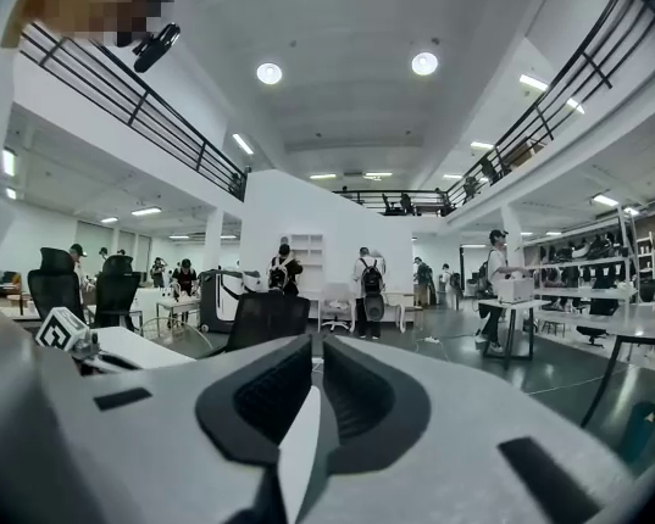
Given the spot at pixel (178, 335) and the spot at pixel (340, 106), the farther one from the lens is the spot at pixel (340, 106).
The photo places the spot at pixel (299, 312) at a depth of 1.0 metres.
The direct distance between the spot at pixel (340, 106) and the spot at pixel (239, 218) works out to 4.7 metres.
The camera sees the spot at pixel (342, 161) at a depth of 7.6 metres.
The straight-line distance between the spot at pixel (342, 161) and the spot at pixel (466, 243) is 6.2 metres.
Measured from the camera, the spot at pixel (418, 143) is 6.0 metres away.
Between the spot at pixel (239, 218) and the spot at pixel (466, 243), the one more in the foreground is the spot at pixel (239, 218).
